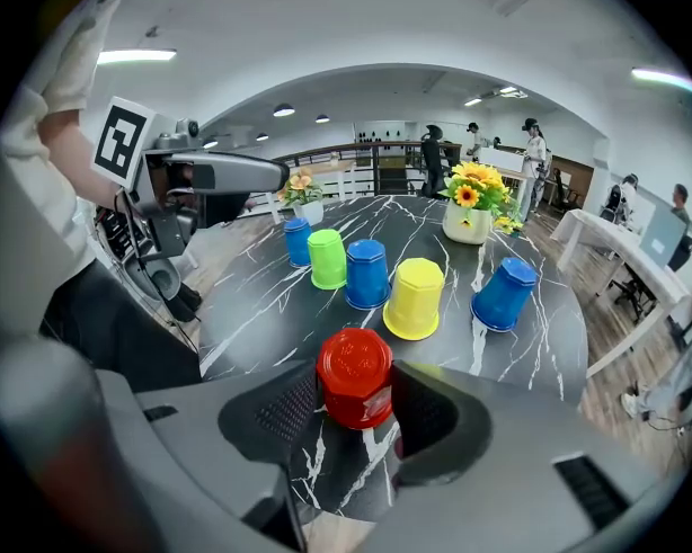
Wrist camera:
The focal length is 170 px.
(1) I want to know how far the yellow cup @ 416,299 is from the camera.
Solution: 161 mm.
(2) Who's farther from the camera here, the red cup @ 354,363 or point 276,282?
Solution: Point 276,282.
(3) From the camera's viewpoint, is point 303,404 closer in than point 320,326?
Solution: Yep.
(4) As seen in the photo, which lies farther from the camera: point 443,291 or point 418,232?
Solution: Point 418,232.
